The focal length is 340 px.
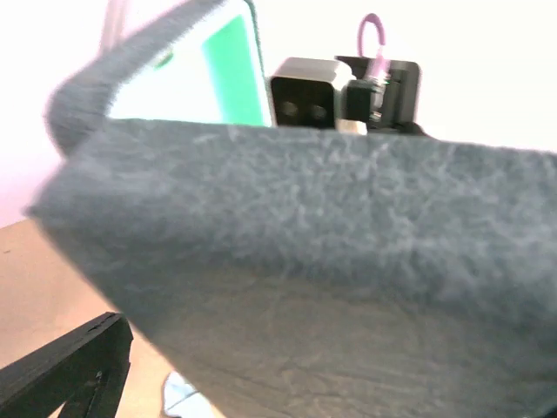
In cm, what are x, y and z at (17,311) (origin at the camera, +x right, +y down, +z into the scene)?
(-40.8, 15.7, 52.3)

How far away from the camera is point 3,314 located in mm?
510

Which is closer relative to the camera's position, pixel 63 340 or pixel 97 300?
pixel 63 340

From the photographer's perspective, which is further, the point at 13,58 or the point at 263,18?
the point at 263,18

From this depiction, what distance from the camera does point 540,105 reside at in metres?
0.624

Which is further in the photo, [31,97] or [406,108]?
[31,97]

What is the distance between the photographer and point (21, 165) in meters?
0.661

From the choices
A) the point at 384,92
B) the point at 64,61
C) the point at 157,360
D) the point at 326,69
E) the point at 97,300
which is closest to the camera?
the point at 326,69

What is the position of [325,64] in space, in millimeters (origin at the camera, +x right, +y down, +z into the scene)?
(27, -85, 197)

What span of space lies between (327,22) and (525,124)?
42.5 cm

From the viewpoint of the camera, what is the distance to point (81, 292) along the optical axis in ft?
1.992

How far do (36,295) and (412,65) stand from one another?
0.645 m

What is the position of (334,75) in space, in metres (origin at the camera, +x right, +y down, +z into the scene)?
(0.031, -0.075, 0.189)

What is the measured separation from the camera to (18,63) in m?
0.572

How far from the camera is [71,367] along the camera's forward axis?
7.1 cm

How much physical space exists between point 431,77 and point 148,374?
70.9 centimetres

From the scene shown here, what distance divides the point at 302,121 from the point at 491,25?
1.938ft

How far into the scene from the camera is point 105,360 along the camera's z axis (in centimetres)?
8.4

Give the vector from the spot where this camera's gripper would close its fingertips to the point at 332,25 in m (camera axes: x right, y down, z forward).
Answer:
(0.099, -0.388, 0.554)

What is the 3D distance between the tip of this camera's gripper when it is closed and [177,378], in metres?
0.504

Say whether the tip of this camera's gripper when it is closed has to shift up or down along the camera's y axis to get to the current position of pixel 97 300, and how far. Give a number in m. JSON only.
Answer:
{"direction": "down", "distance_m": 0.128}

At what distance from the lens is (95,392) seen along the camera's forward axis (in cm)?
8.3

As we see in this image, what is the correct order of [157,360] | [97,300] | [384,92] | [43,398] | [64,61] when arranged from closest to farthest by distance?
1. [43,398]
2. [384,92]
3. [157,360]
4. [97,300]
5. [64,61]

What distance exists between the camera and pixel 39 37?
0.589m

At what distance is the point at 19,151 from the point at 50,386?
29.61 inches

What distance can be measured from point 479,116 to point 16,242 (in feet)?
3.047

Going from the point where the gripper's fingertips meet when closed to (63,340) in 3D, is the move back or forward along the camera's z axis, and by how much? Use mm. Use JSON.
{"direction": "back", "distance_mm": 19}
